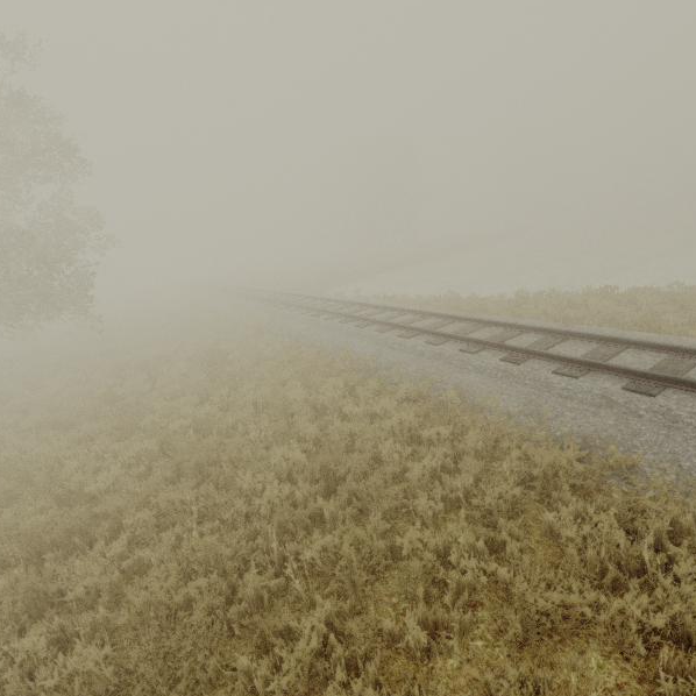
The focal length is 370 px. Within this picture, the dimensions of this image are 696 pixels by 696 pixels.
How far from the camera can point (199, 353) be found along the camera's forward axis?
15.1 metres

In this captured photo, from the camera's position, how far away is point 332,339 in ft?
42.7

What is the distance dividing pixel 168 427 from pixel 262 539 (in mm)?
5203

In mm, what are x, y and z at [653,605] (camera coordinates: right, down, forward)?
(2825, 2376, 3415)

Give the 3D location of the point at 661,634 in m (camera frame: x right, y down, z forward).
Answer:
(2.82, 2.57, 3.32)

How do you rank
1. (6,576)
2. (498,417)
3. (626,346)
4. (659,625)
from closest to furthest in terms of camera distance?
1. (659,625)
2. (6,576)
3. (498,417)
4. (626,346)

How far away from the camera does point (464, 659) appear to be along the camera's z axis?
352 cm

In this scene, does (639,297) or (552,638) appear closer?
(552,638)

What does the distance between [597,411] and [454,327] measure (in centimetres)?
565

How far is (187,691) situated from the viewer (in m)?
3.69

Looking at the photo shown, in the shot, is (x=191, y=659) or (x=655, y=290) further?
(x=655, y=290)

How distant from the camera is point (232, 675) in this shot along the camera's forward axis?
3670 millimetres

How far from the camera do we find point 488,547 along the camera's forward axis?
462cm

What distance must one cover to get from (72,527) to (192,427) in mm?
2925

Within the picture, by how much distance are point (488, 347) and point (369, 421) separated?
12.3 ft

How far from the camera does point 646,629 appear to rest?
322cm

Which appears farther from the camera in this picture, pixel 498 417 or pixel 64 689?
pixel 498 417

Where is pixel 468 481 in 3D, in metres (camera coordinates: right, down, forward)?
(1.76, 1.93, 5.42)

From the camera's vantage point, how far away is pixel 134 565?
5.25m

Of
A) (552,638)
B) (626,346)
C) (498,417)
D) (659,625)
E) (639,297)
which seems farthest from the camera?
(639,297)
